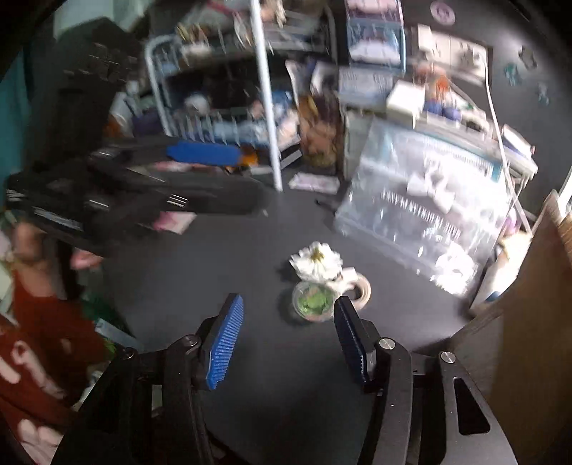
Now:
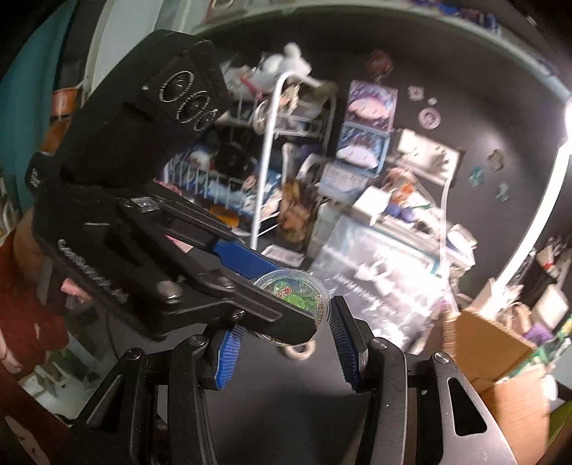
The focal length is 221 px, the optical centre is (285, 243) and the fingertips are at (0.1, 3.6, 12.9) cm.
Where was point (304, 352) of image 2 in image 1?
[359, 299]
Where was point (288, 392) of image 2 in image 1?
[338, 357]
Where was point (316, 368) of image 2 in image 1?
[377, 317]
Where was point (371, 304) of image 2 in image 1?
[431, 224]
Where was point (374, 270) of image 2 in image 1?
[428, 181]
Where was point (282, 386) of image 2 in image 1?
[330, 351]
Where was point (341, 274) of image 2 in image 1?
[389, 191]
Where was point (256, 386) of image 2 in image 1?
[304, 350]
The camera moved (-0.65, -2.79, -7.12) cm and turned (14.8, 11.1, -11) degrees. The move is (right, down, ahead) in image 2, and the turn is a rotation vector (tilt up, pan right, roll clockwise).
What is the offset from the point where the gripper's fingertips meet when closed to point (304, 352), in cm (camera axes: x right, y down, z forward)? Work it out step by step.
In image 1: (359, 299)
Lens distortion: too large to triangulate
Estimated depth ≈ 28.0 cm
Right of the camera ≈ 2.6 cm
Down from the camera ≈ 15.1 cm
From the fingertips = (right, down, depth) − fingertips = (2.6, 15.1, 28.0) − (0.1, 3.6, 12.9) = (2.5, 11.5, 15.1) cm
Between the fingers? no
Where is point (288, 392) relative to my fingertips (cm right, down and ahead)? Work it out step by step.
In image 1: (338, 357)
Lens distortion: too large to triangulate
Estimated depth ≈ 23.2 cm
Right of the camera ≈ 0.3 cm
Down from the camera ≈ 18.7 cm
From the fingertips = (right, down, depth) − fingertips = (0.3, 18.7, 23.2) − (0.1, 3.6, 12.9) = (0.2, 15.1, 10.3) cm
Between the fingers? no
